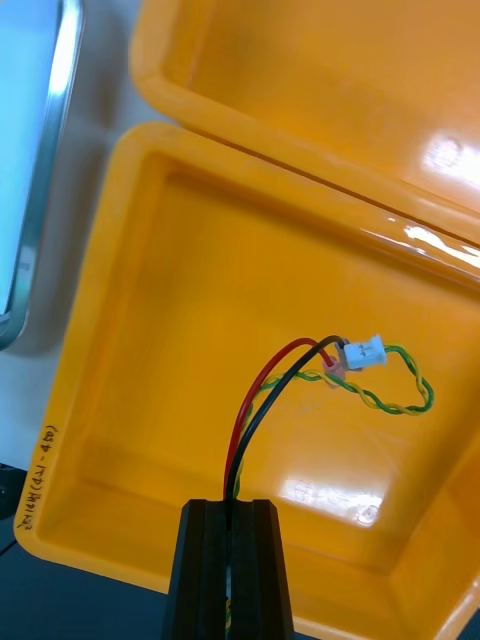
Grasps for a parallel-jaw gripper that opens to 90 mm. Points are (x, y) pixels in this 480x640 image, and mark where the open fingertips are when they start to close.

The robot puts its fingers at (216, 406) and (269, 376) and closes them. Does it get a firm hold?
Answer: Yes

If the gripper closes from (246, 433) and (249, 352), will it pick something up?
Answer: Yes

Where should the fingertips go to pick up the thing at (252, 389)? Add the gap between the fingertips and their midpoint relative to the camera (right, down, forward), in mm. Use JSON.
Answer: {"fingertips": [[227, 358], [275, 411]], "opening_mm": 47, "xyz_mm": [13, 40, 240]}

